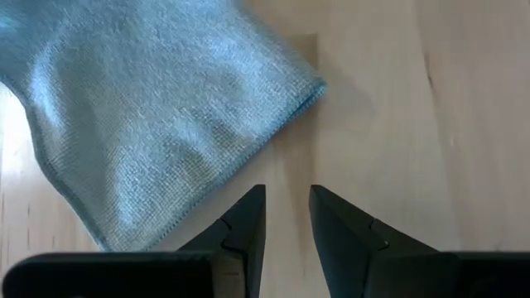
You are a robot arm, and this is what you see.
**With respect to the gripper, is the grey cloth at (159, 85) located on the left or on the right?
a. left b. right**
a.

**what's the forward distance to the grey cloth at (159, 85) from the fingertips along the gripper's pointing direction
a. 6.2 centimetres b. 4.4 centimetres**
a.

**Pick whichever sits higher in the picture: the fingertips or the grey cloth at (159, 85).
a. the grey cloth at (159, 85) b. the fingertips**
a.

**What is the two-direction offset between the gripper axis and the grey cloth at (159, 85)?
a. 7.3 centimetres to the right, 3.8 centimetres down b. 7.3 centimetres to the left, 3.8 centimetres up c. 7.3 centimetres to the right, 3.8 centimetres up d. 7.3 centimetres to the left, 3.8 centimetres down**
b.

